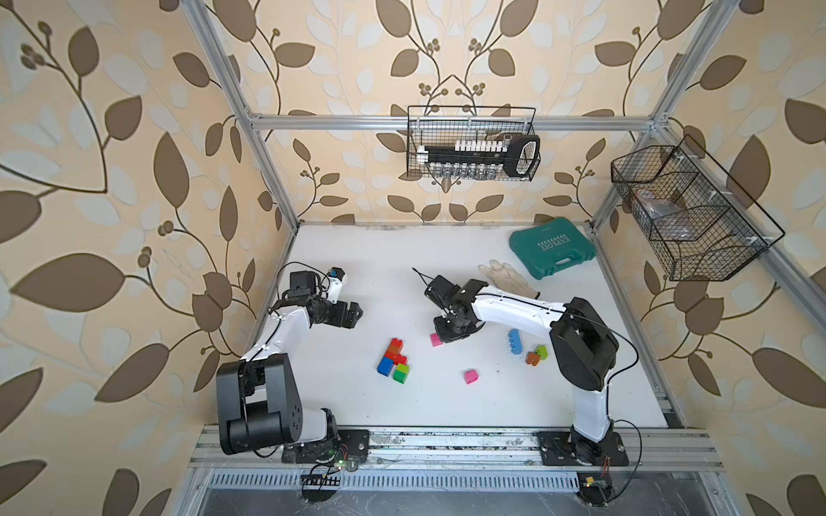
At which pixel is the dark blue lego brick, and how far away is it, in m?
(385, 366), 0.879 m
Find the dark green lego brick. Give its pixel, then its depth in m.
(399, 376), 0.845 m
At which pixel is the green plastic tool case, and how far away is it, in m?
(545, 247), 1.090 m
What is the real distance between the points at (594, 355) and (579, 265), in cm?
64.7
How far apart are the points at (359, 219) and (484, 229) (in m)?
0.489
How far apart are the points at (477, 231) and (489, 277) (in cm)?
22.3
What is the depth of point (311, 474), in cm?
73.1
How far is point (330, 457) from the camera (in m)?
0.719
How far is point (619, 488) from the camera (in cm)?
70.7
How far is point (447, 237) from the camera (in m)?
1.251
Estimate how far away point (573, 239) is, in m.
1.118
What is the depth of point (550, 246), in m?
1.092
